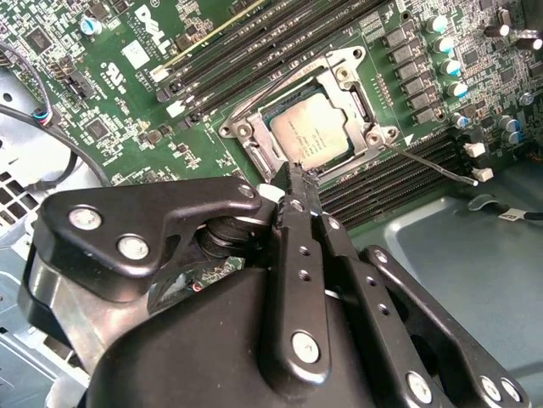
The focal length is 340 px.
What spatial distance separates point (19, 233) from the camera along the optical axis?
0.590ft

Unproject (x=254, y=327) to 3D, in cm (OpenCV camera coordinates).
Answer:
(-0.3, 2.7, 7.2)

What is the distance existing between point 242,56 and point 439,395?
18.8cm

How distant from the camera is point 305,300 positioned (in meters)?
0.076

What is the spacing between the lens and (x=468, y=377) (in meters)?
0.079

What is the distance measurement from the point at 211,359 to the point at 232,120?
17.5cm

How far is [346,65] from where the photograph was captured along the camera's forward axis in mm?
198

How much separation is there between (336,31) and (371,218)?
0.130 metres

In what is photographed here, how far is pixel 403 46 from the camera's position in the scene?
0.630 ft

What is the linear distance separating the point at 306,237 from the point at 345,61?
138 millimetres

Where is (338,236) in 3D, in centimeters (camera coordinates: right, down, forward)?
(2.4, 1.2, 12.0)

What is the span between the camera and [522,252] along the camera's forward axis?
182 mm

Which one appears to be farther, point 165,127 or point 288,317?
point 165,127

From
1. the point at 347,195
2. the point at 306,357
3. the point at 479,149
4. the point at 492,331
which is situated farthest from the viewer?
the point at 347,195

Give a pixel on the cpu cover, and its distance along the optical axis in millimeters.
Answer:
(355, 97), 205 millimeters

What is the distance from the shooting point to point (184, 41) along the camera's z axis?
196 mm

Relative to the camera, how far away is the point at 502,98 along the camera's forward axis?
21.0 cm

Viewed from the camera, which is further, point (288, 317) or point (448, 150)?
point (448, 150)
